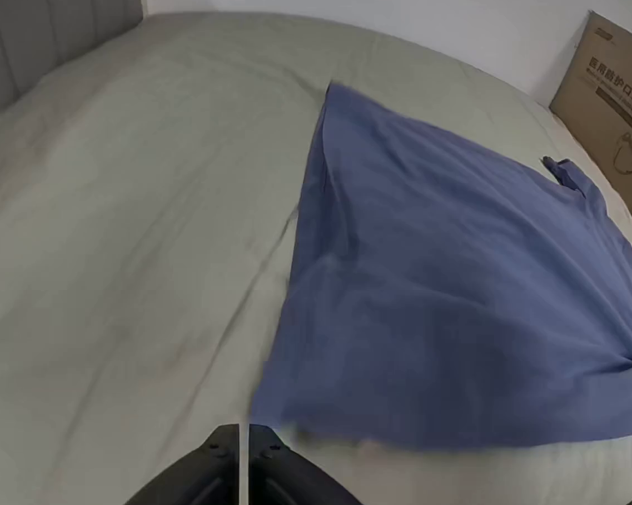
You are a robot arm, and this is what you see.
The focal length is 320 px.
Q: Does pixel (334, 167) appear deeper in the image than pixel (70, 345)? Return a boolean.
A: True
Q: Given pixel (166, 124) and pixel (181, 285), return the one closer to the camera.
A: Pixel (181, 285) is in front.
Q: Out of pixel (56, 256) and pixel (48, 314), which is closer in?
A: Looks like pixel (48, 314).
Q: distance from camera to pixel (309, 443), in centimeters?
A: Somewhere near 14.6 cm.
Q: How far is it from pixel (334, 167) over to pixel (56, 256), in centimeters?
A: The distance is about 24.7 cm.
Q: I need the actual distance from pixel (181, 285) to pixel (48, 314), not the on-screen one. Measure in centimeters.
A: My estimate is 9.3 cm.
